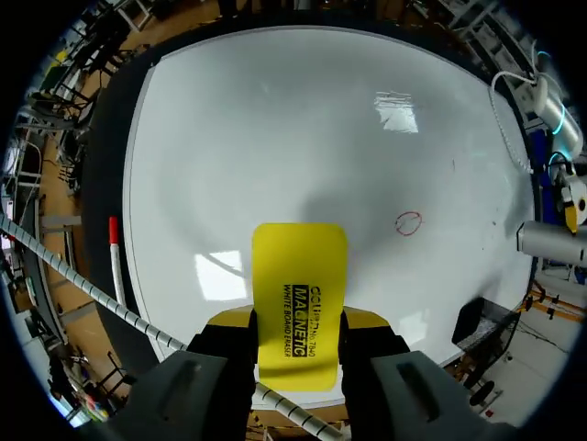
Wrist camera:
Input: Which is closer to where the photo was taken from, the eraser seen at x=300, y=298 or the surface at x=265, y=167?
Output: Should be the eraser seen at x=300, y=298.
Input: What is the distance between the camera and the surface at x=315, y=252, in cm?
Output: Maybe 9 cm.
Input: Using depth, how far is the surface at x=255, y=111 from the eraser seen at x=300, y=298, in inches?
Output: roughly 8 in
